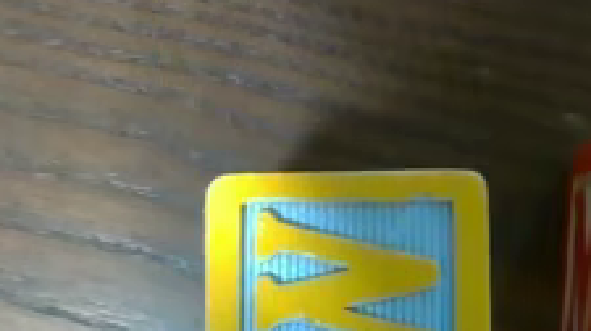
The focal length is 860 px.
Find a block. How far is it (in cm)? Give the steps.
Position in the image: (348, 253)
Opposite edges: (206, 315), (487, 315)
Size in the image = 487 − 206 = 281 px
Actual size ≈ 3.0 cm
Depth = focal length × actual size ÷ size in the image = 860 × 3.0 ÷ 281 = 9.2 cm
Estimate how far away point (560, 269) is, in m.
0.12
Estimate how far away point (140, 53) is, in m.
0.12
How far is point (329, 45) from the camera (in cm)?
12.0
